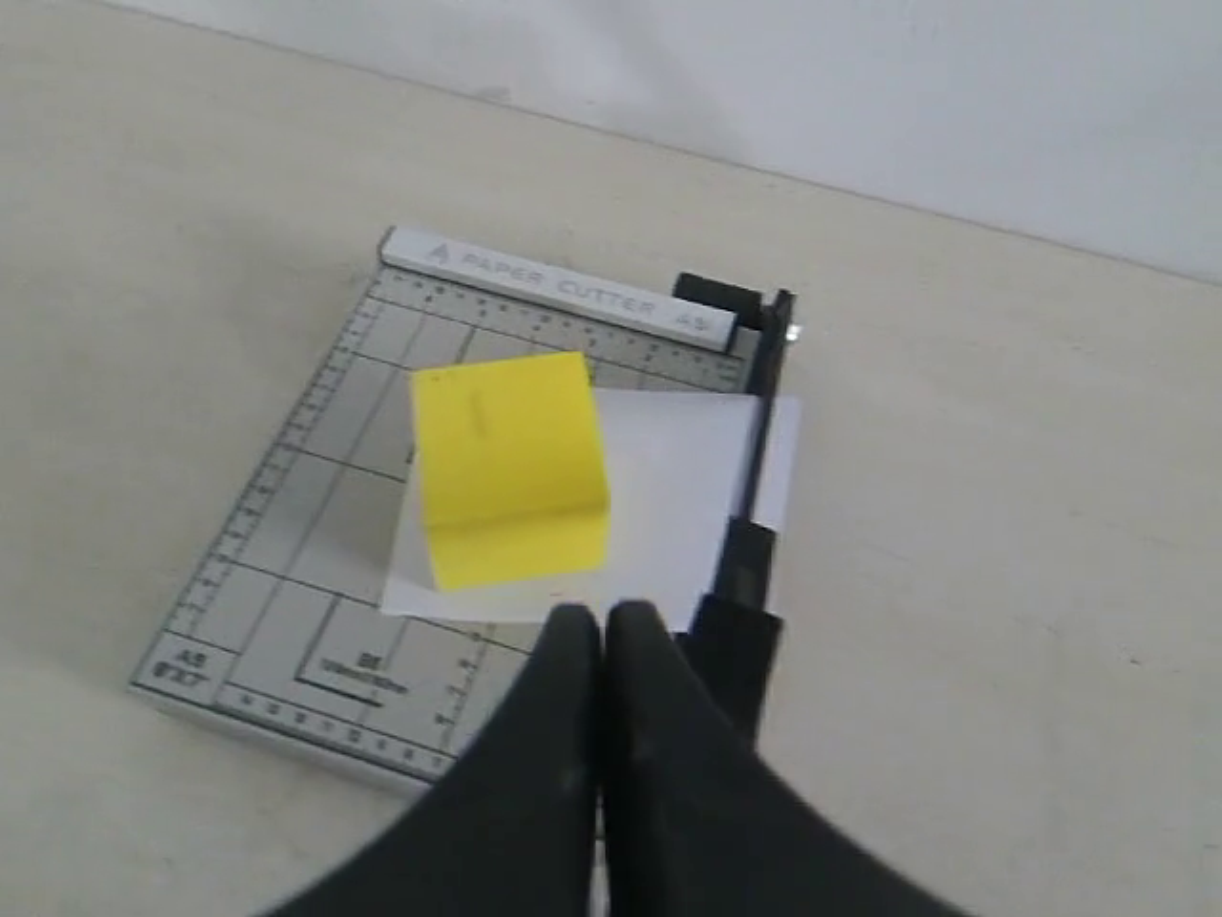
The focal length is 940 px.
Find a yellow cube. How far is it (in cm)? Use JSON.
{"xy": [510, 472], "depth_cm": 30.7}
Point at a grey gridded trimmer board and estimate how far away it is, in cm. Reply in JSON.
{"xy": [273, 648], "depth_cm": 33.3}
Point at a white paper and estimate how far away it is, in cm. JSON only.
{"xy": [673, 444], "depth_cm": 38.4}
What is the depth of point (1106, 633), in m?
0.386
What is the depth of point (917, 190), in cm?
49.6
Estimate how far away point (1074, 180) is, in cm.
46.0
